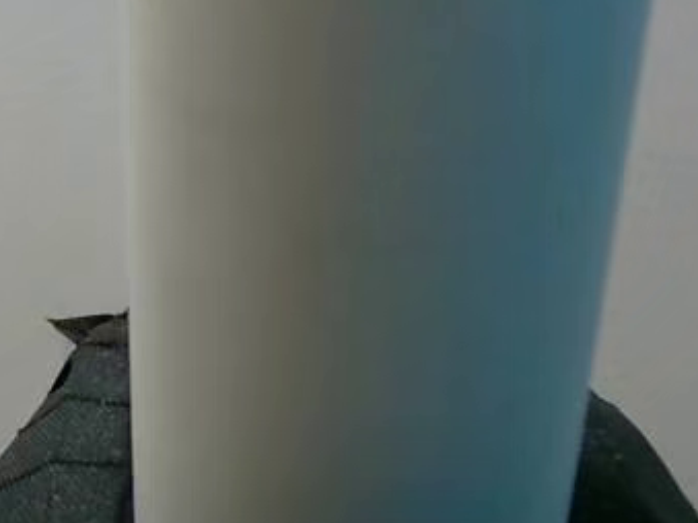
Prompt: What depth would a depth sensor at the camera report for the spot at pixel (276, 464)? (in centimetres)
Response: 5.6 cm

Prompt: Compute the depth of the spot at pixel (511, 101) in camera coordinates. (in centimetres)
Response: 5.5 cm

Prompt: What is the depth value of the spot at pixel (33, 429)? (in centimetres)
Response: 7.1 cm

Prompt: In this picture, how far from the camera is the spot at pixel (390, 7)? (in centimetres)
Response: 5.1 cm

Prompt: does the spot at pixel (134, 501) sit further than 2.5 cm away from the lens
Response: yes

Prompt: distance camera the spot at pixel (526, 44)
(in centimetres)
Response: 5.4 cm

